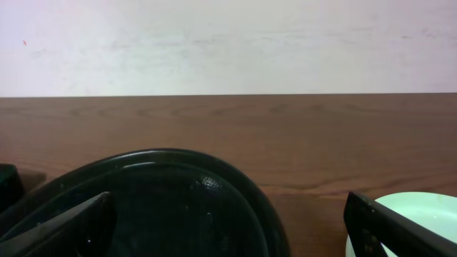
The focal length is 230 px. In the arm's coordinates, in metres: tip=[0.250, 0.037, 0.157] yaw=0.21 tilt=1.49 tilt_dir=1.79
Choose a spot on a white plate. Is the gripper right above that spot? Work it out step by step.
White plate: at (429, 208)
Going straight down, the gripper lands: below the image
Offset right in the image ~ 0.213 m
Offset up in the image ~ 0.117 m
Image right, in the arm's axes = (cos(yaw), sin(yaw)) = (cos(0.21), sin(0.21)) = (0.978, 0.208)
Image up, in the arm's axes = (-sin(yaw), cos(yaw)) = (-0.208, 0.978)
Move = offset right * image right + offset up * image up = 0.213 * (0.978, 0.208) + 0.117 * (-0.208, 0.978) = (0.184, 0.159) m
Target = tip + move = (0.250, 0.037) + (0.184, 0.159) = (0.434, 0.196) m
Distance to move = sqrt(0.184**2 + 0.159**2) = 0.243 m
Lined up (within 0.02 m)? 0.243 >= 0.02, so no
